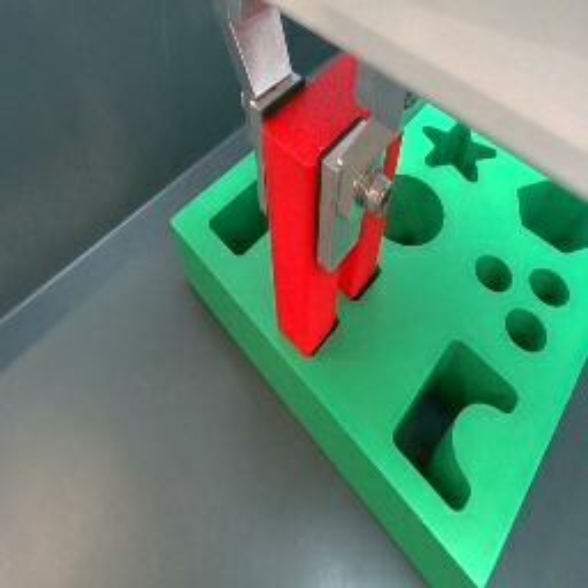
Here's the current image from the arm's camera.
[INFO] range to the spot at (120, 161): 0.297 m.
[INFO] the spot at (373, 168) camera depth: 0.114 m.
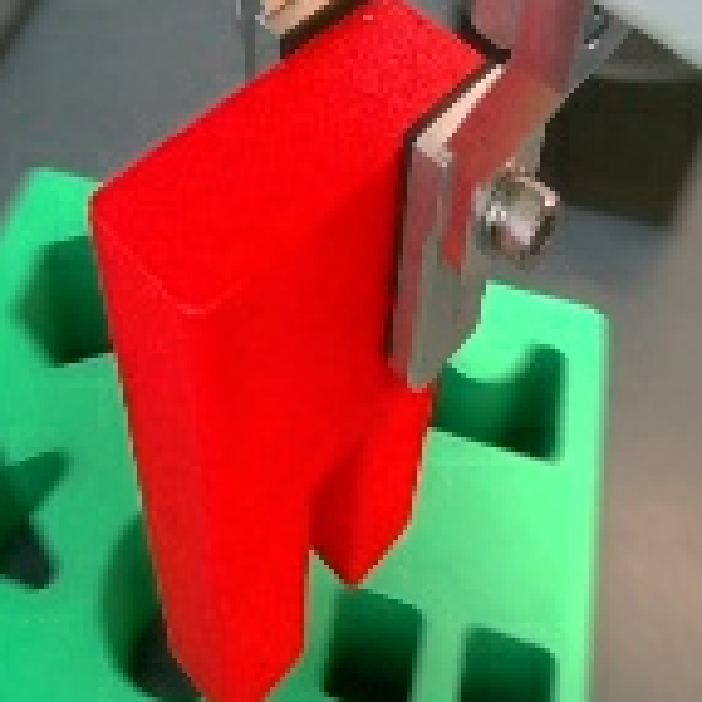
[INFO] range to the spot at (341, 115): 0.123 m.
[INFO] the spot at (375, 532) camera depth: 0.182 m.
